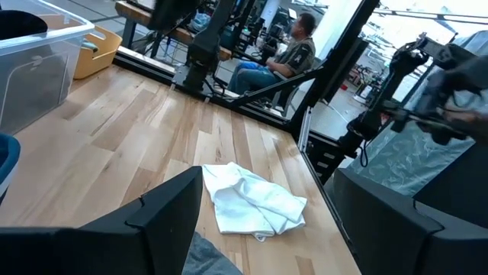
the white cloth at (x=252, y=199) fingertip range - 325 millimetres
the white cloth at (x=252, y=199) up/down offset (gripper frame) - 186 millimetres down
